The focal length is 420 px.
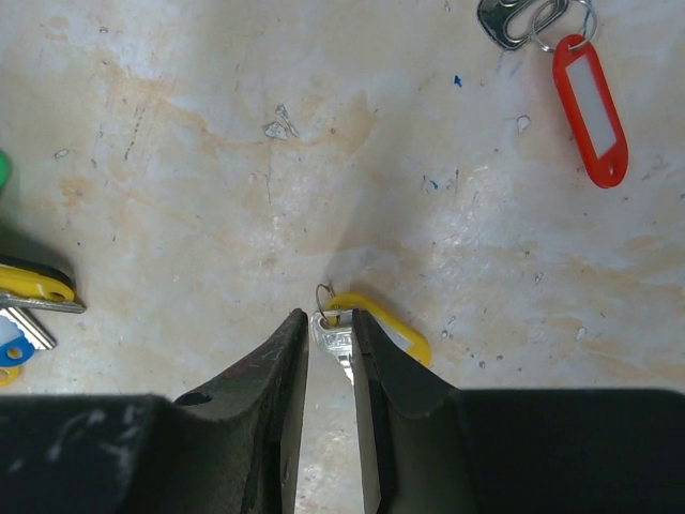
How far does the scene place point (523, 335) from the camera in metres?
0.165

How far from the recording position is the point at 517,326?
0.539 feet

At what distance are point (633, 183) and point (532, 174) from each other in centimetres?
3.4

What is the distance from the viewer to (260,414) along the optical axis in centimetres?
6.1

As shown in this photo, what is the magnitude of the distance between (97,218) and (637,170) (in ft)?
0.659

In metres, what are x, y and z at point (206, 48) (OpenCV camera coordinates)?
(-0.046, -0.072, 0.142)

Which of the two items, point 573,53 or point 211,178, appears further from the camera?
point 211,178

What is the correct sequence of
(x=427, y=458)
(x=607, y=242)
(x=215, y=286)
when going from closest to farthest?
(x=427, y=458) < (x=607, y=242) < (x=215, y=286)

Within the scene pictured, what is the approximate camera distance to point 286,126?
14.8 centimetres

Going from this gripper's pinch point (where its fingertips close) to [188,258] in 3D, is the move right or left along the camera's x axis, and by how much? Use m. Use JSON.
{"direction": "left", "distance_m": 0.059}

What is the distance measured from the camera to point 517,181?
14.5 centimetres

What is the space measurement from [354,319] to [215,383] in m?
0.059

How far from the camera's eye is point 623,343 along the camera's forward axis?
0.162 meters

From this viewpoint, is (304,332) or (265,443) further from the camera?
(304,332)

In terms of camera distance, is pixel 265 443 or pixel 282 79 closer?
pixel 265 443

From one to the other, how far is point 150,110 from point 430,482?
0.153 metres

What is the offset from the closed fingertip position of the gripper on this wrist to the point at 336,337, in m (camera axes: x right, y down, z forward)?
(0.001, 0.012, 0.026)

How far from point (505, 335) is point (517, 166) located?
0.066m

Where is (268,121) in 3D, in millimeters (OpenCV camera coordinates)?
(-26, -49, 148)

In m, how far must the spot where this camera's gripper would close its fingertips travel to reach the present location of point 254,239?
0.044

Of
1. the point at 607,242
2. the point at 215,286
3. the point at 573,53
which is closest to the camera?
the point at 573,53

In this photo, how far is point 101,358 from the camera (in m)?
0.193

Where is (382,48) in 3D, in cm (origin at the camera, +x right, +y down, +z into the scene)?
(1.3, -6.9, 13.6)

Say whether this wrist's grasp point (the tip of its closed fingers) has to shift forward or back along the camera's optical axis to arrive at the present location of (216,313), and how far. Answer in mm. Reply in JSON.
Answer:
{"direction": "forward", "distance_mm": 28}

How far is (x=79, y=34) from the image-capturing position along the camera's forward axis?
14.4cm

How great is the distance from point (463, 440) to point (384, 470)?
34mm

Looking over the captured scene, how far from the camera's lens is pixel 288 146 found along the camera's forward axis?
0.150 m
